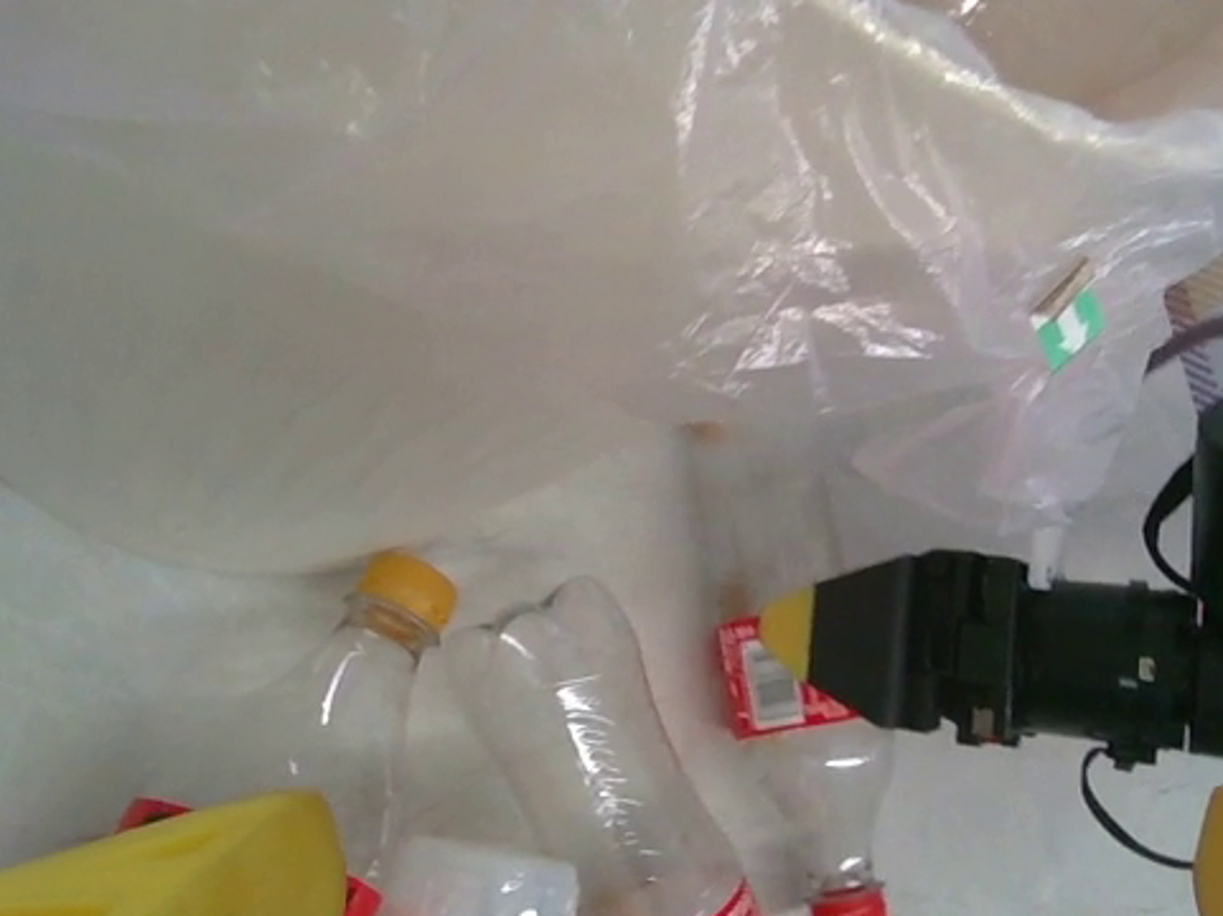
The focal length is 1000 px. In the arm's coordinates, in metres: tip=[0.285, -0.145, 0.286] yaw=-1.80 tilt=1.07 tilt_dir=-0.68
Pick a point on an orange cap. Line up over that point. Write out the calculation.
Orange cap: at (413, 589)
Going straight down, the gripper lands at: (175, 913)
Offset right in the picture ≈ 0.036 m
Offset up in the picture ≈ 0.091 m
Picture right, in the arm's axes = (cos(yaw), sin(yaw)) = (cos(-1.80), sin(-1.80)) = (-0.227, -0.974)
Picture up, in the arm's axes = (-sin(yaw), cos(yaw)) = (0.974, -0.227)
Move = offset right × picture right + offset up × picture up = 0.036 × (-0.227, -0.974) + 0.091 × (0.974, -0.227) = (0.080, -0.056) m
Goal = tip + move = (0.285, -0.145) + (0.080, -0.056) = (0.365, -0.201) m
Length of the move = √(0.080² + (-0.056)²) = 0.098 m
Lined up before the move (within 0.02 m)? 0.098 ≥ 0.02, so no
